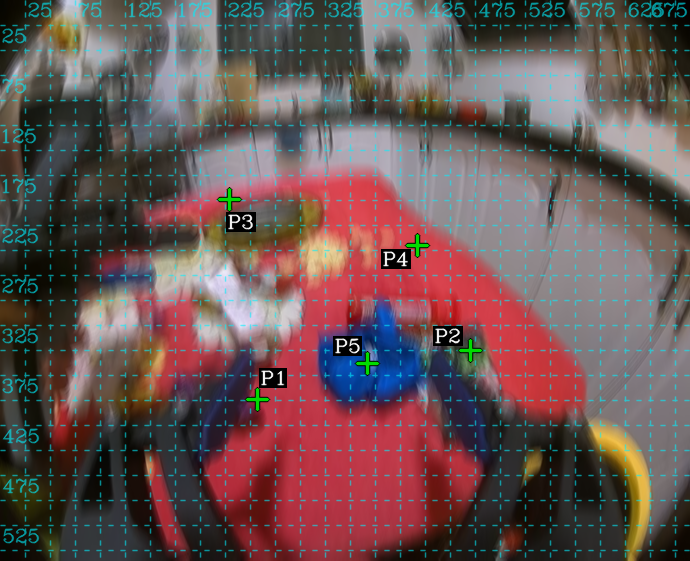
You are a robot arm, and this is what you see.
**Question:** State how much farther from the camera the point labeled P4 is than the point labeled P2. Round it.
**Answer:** 0.15 m.

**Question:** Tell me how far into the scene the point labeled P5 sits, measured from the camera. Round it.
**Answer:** The camera is 0.17 m from the point labeled P5.

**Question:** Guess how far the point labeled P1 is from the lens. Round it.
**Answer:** It's roughly 0.17 m from the lens.

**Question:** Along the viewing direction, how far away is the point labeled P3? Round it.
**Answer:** Estimated at 0.51 m.

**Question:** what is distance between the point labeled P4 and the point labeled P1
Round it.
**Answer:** Just about 0.25 m.

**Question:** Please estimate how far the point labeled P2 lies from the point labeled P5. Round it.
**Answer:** Straight line: 0.08 m.

